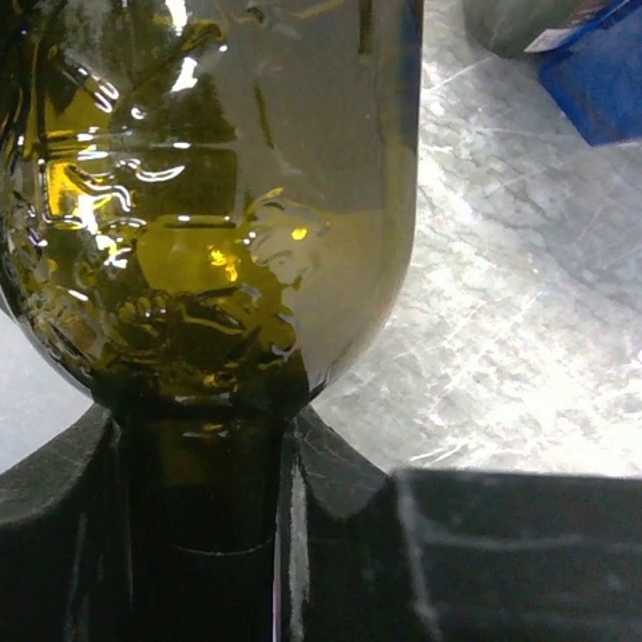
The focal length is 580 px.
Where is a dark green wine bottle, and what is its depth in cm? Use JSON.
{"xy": [201, 121], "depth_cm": 8.5}
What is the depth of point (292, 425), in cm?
10.7
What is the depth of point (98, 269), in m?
0.091
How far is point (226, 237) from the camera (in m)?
0.088
